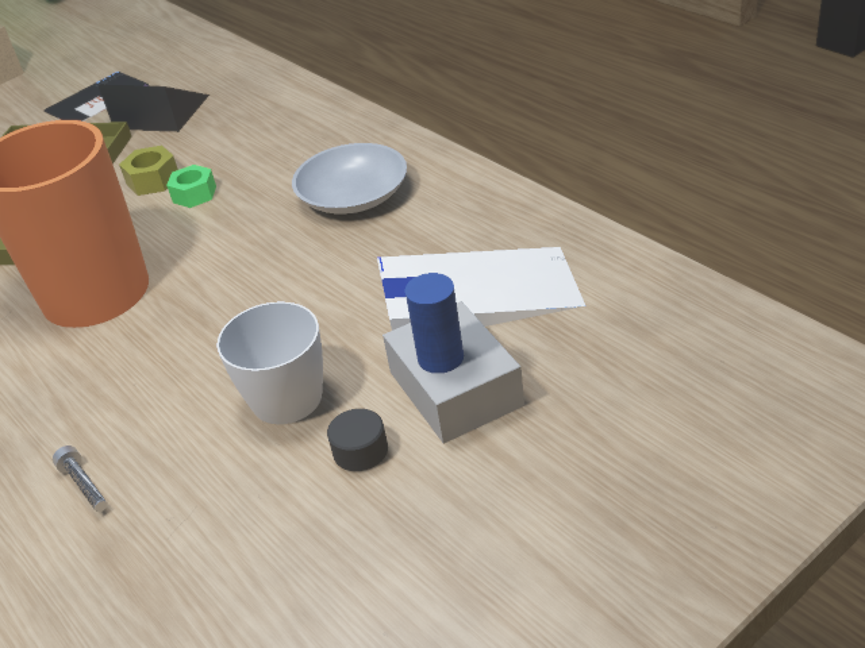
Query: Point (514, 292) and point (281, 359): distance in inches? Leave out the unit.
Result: 6
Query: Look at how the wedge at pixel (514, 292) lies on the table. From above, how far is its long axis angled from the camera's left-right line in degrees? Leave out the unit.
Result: 9
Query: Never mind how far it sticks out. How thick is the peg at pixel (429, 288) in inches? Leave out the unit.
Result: 1
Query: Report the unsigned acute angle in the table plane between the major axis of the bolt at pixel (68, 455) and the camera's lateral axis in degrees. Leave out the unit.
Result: 52
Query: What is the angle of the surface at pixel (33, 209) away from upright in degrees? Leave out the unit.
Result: 1
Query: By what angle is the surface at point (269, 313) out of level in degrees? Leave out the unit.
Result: 87
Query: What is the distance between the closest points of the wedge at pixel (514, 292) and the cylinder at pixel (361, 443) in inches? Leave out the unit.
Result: 3
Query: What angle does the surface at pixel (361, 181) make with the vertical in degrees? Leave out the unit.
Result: 90
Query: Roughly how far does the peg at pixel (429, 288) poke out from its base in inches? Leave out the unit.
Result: 2
